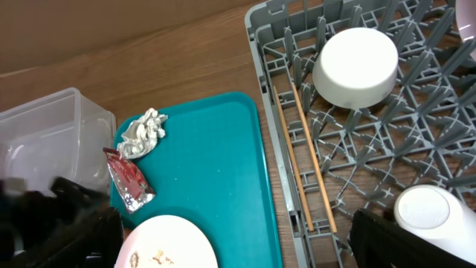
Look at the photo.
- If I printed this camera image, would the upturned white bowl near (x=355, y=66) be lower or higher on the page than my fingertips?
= Higher
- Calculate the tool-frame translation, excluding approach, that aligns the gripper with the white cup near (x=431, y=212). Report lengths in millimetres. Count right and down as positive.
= [190, 97]
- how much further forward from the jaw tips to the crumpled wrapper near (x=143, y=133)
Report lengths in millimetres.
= 347
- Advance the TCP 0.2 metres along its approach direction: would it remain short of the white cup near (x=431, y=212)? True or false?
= False
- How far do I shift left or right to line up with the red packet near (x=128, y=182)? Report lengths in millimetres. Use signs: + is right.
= -197
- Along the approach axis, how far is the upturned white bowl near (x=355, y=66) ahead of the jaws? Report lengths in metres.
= 0.263
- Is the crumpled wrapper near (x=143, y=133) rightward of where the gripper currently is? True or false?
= False
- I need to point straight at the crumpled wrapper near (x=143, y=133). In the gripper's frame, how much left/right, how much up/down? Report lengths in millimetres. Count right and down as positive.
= [-180, 121]
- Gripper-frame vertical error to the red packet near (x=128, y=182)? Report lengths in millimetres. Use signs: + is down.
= 192
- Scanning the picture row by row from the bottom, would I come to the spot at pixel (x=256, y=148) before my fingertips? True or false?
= False
